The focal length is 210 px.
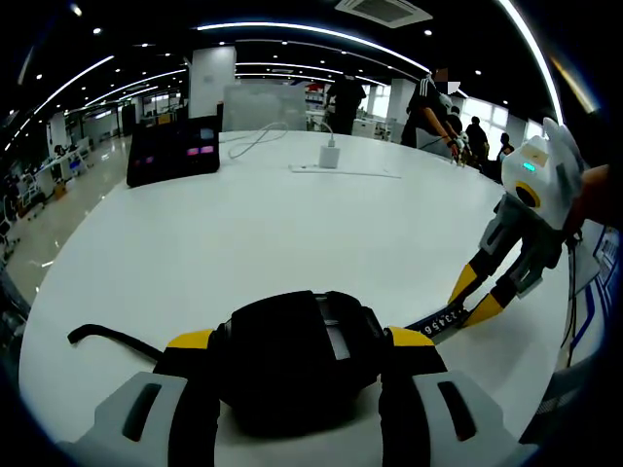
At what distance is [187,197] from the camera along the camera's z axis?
0.31m

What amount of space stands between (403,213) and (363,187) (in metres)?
0.11

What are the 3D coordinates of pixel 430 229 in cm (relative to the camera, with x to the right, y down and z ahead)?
(21.7, -1.4, 31.4)

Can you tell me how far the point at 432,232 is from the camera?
0.31 metres

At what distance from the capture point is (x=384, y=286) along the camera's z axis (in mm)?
208

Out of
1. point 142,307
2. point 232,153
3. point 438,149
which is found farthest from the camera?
point 438,149

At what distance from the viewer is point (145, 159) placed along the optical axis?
0.34 m

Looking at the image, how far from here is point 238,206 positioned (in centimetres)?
30.3

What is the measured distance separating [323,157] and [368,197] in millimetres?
152

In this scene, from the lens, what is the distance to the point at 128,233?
221 millimetres

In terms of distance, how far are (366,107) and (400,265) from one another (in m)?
6.46

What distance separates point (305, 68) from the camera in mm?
4520

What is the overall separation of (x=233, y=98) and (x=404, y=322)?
3.726 ft

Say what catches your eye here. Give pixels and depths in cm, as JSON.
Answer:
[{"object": "tape measure case", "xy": [298, 375], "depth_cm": 6.6}]

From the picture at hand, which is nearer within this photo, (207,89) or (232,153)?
(232,153)

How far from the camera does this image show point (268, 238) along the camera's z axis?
9.85 inches

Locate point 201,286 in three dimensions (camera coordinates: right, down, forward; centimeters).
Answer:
(-10.2, 4.8, 17.7)

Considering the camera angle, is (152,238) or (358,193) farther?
(358,193)
